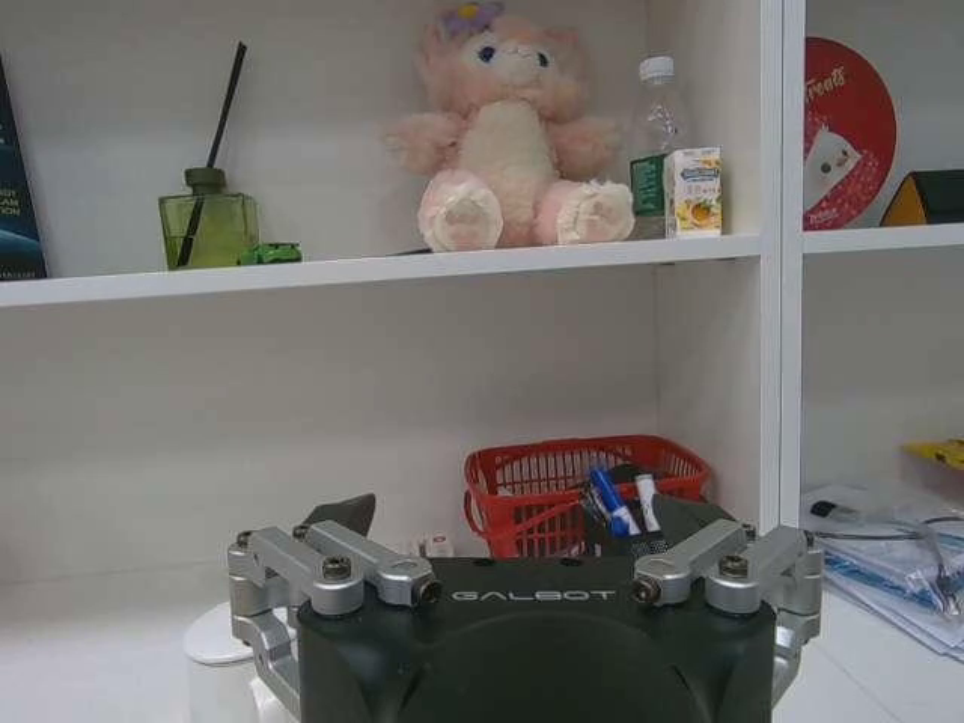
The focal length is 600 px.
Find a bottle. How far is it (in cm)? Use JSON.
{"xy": [219, 219], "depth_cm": 63.8}
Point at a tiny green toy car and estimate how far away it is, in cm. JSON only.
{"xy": [265, 252], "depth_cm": 52.4}
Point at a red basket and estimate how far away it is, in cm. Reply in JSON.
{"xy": [523, 508], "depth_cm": 57.1}
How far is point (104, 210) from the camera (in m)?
0.659
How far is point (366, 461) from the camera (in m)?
0.732
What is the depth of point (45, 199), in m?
0.650
